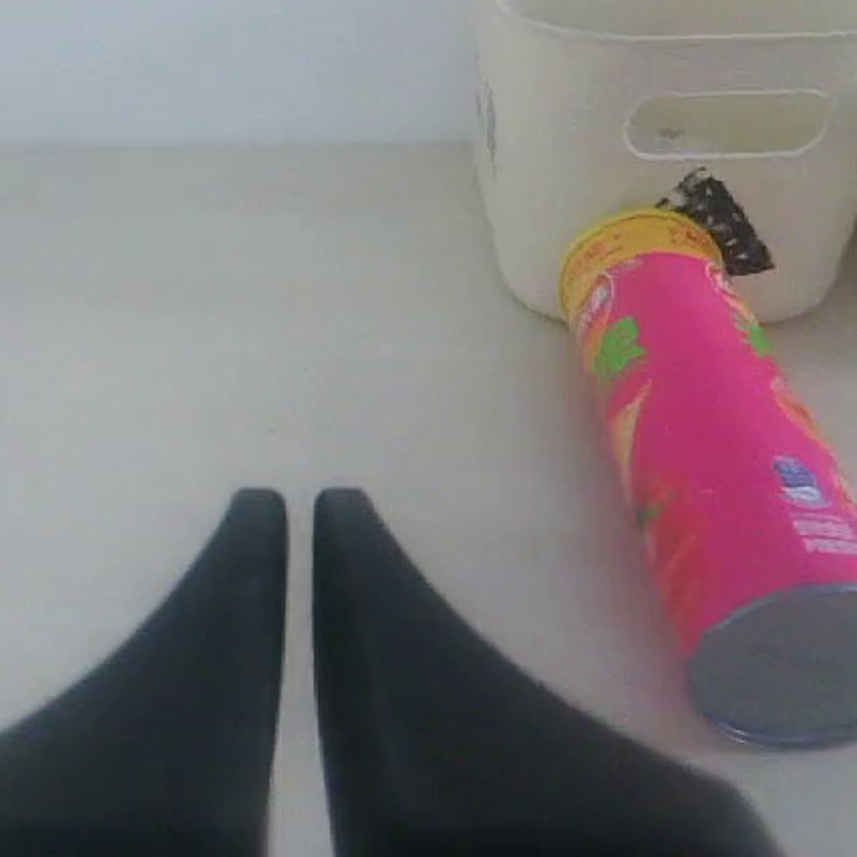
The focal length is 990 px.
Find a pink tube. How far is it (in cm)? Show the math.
Location: (717, 475)
Endpoints: (643, 534), (817, 433)
Apparent size = sqrt((817 - 643)**2 + (534 - 433)**2) = 201 px
Physical size ~ 6.1 cm
Distance = focal length * physical size / apparent size = 990 * 6.1 / 201 = 30.0 cm
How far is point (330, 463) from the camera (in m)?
0.41
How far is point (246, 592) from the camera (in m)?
0.09
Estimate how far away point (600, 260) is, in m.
0.42
